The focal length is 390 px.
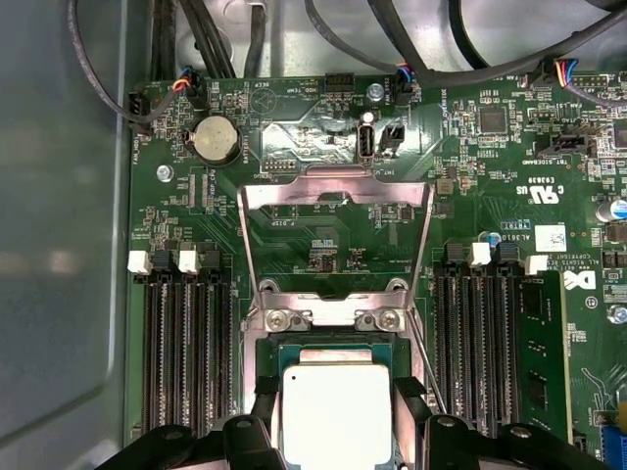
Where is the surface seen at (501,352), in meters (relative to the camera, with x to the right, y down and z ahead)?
(0.077, 0.046, 0.159)

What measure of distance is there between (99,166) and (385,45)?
14.3cm

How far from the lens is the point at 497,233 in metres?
0.17

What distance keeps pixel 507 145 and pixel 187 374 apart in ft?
0.56

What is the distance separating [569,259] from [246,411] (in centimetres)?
15.3

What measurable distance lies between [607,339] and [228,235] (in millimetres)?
168

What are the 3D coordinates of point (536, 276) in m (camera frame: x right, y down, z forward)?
(0.085, 0.014, 0.146)

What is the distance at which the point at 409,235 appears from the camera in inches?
6.61

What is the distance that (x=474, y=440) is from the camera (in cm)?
9.9

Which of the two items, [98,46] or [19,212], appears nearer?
[19,212]

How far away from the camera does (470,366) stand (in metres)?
0.16

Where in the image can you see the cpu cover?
[333, 188]

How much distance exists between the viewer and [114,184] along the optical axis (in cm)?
16.6

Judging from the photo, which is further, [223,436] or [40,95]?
[40,95]

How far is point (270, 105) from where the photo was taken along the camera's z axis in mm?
175

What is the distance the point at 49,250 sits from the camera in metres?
0.13

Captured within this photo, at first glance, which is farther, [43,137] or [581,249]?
[581,249]

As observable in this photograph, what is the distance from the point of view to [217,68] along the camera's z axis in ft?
0.62
